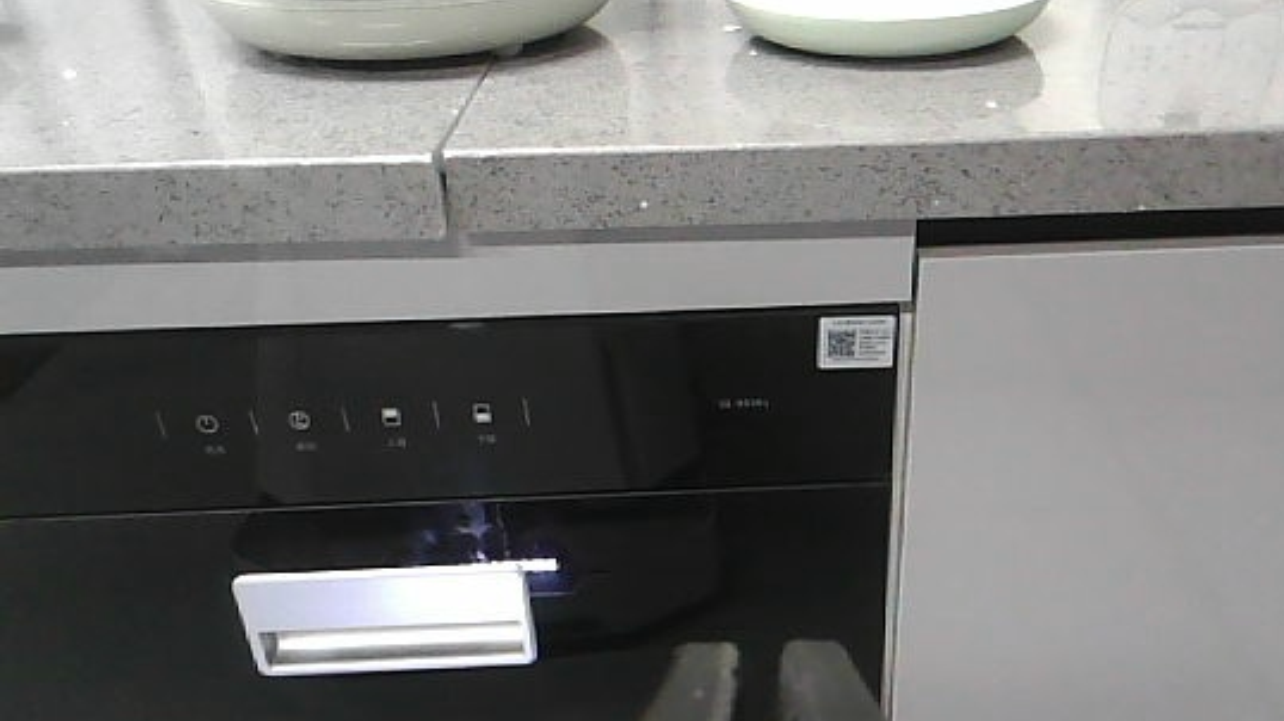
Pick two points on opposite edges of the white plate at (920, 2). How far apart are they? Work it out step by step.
True span ≈ 17.5 cm
Endpoints: (729, 2), (1046, 2)
Span in the image = 1046 − 729 = 317 px
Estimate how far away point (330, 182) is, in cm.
54.0
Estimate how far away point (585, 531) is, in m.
0.669
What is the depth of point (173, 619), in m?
0.689
